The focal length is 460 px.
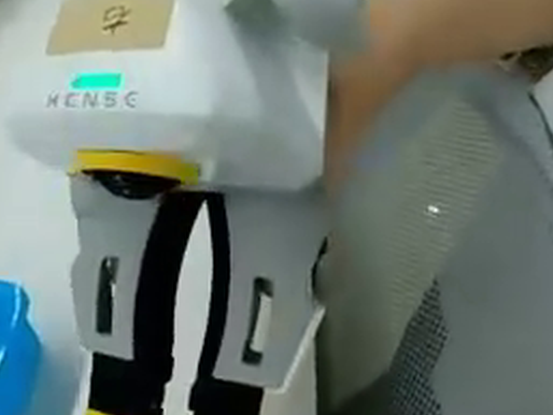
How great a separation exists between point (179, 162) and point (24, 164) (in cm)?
31.0

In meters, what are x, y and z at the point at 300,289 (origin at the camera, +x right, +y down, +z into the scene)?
(0.007, 0.024, 0.132)

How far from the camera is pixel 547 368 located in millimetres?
194

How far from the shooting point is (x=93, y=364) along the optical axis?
14.0 cm

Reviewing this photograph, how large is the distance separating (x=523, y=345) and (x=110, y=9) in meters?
0.240

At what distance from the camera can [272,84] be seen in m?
0.085

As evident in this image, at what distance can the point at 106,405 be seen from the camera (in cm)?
13.8

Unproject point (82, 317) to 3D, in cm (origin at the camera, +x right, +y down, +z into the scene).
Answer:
(-6.5, 3.7, 14.0)

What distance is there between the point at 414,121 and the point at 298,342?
21.8cm

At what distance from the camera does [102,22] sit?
0.074 m

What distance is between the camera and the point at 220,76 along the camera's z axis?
0.073m

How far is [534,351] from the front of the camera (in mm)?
204

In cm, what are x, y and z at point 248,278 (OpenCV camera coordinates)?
(-0.8, 2.1, 13.4)

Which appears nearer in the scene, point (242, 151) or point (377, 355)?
point (242, 151)

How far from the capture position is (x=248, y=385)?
0.134 metres

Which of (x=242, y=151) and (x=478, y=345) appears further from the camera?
(x=478, y=345)

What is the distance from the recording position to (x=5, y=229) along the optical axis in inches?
11.19

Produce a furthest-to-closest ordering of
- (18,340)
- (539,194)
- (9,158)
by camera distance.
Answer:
1. (9,158)
2. (539,194)
3. (18,340)

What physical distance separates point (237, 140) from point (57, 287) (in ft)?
0.773

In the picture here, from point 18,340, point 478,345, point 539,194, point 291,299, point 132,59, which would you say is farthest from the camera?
point 478,345

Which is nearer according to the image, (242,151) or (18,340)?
(242,151)

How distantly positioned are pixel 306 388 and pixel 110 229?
0.165 meters

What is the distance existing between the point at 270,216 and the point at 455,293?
0.176 meters
